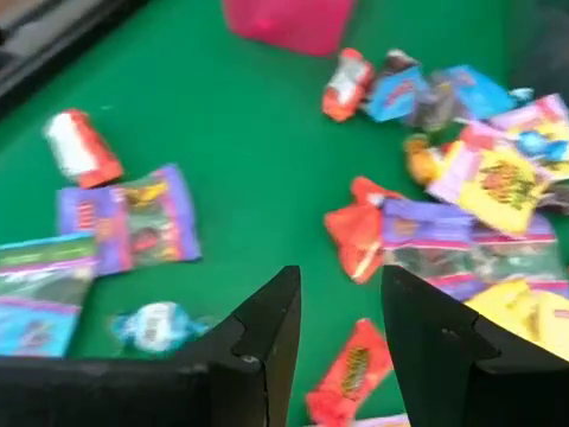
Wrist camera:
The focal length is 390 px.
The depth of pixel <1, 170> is thirty centimetres.
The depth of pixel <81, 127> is twenty-nine centimetres.
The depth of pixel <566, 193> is thirty centimetres.
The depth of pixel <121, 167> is thirty centimetres.
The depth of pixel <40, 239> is twenty-seven centimetres.
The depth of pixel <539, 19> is thirty-four centimetres.
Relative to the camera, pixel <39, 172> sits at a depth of thirty centimetres.
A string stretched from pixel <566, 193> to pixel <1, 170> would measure forty-four centimetres.
